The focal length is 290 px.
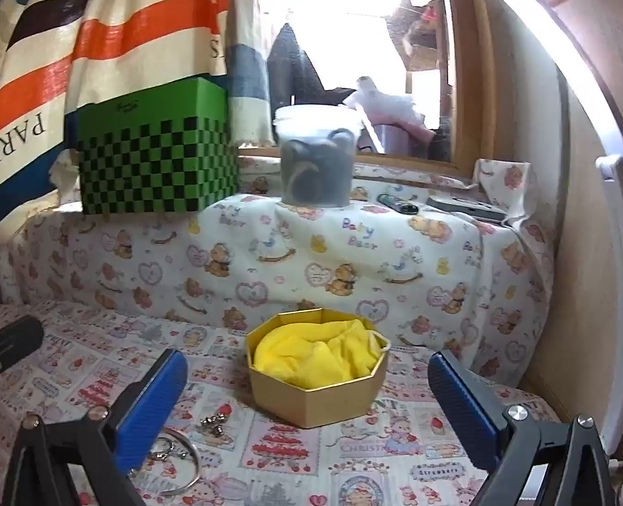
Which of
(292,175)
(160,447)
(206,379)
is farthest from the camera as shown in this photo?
(292,175)

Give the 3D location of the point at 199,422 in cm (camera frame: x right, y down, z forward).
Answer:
(-8.6, 12.9, 17.9)

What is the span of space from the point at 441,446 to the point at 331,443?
0.086m

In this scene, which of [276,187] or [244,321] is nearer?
[244,321]

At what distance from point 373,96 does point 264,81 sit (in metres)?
0.212

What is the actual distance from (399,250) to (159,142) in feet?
0.843

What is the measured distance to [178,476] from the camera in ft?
0.419

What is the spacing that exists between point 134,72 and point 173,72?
0.242 feet

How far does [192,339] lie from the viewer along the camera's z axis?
286 mm

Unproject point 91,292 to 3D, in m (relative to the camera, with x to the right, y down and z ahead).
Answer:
(-0.316, 0.051, 0.317)

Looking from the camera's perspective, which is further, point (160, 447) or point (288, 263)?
point (288, 263)

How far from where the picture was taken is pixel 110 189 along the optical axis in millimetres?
251

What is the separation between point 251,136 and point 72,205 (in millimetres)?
311

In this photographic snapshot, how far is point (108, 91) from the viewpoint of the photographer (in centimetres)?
29.9

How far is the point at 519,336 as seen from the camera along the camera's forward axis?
0.288 metres

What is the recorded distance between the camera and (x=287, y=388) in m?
0.181

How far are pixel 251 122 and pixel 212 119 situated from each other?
0.159 ft

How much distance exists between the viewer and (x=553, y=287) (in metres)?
0.241

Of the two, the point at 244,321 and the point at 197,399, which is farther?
the point at 244,321

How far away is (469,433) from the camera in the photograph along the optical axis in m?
0.065

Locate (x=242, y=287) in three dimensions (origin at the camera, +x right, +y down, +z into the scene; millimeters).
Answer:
(-73, 36, 297)

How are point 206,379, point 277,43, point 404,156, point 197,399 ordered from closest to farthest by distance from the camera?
point 197,399
point 206,379
point 404,156
point 277,43

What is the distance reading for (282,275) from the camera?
293mm
